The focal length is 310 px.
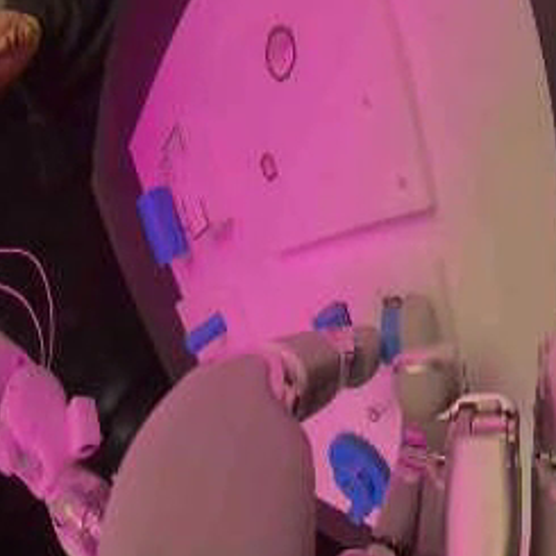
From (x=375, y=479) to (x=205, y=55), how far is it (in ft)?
0.862

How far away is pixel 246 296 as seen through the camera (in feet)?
0.818

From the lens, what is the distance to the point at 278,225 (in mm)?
186

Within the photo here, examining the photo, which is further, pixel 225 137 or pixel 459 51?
pixel 225 137

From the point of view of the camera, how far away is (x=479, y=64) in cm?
8.6

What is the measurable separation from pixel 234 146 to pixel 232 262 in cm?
7.8

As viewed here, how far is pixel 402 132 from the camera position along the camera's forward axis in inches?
4.39

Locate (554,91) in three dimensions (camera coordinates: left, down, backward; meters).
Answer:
(-0.084, -0.058, -0.070)

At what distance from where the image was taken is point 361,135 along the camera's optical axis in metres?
0.126

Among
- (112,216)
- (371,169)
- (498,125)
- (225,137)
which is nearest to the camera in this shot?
(498,125)

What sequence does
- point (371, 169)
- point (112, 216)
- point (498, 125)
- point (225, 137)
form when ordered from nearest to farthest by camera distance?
point (498, 125)
point (371, 169)
point (225, 137)
point (112, 216)

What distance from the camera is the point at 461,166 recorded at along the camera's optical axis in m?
0.102

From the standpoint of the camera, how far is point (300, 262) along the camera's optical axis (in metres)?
0.186

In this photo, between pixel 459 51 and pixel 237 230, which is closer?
pixel 459 51

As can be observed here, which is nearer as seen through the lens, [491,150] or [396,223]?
[491,150]

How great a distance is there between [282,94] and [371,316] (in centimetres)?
10.3

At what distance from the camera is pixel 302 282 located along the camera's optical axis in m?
0.191

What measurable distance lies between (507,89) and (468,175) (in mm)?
30

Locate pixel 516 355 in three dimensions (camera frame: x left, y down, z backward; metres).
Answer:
(-0.100, 0.022, -0.101)

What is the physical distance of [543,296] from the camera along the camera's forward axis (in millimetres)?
87

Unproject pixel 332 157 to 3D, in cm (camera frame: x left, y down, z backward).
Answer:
(-2.3, -4.6, -14.1)

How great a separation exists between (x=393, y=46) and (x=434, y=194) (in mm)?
50
